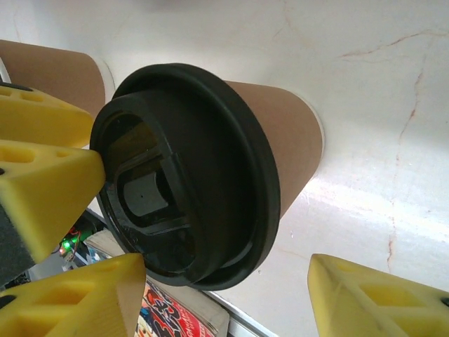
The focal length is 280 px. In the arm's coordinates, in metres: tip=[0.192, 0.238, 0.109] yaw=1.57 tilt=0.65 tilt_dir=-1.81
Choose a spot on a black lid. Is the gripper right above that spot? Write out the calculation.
Black lid: pixel (189, 198)
Spot straight below the gripper: (227, 267)
Error right in the image ≈ -0.003 m
Error up in the image ≈ 0.030 m
Image right, in the arm's axes = (cos(yaw), sin(yaw)) = (cos(1.57), sin(1.57)) = (0.001, 1.000)
Image up, in the arm's axes = (-sin(yaw), cos(yaw)) = (-1.000, 0.001)
Move = error right × image right + error up × image up = -0.003 × (0.001, 1.000) + 0.030 × (-1.000, 0.001) = (-0.030, -0.003) m
Goal = tip + move = (0.192, 0.238) + (-0.030, -0.003) = (0.162, 0.235) m
Length of the move = √((-0.030)² + (-0.003)²) = 0.030 m
Lined up (within 0.02 m)? 0.030 ≥ 0.02, so no
